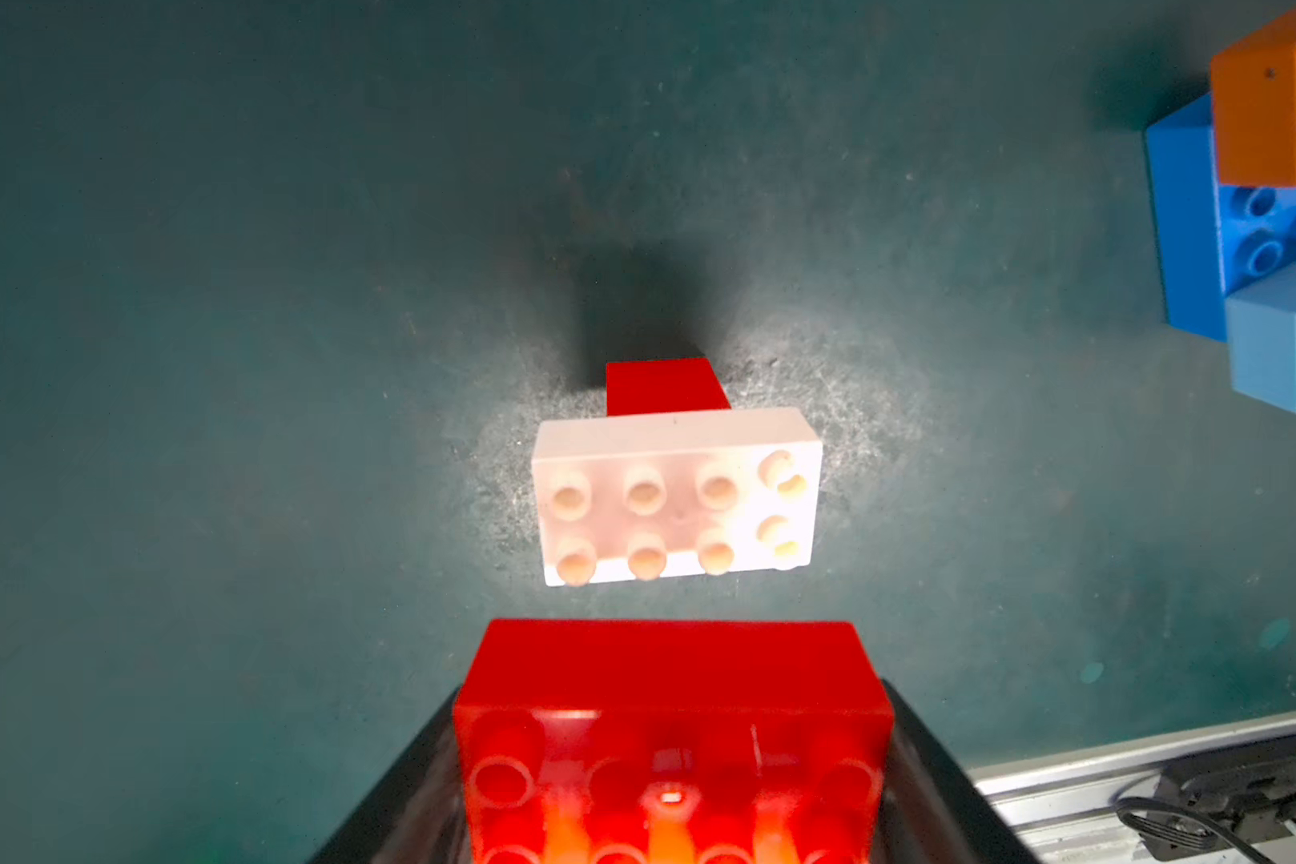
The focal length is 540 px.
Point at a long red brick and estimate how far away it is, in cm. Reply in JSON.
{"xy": [669, 786], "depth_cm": 7.6}
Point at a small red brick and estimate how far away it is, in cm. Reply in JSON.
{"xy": [665, 385], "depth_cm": 14.7}
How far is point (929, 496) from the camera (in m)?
0.193
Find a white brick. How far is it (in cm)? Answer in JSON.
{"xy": [676, 495], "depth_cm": 11.3}
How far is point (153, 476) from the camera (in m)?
0.165
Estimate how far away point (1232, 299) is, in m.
0.152
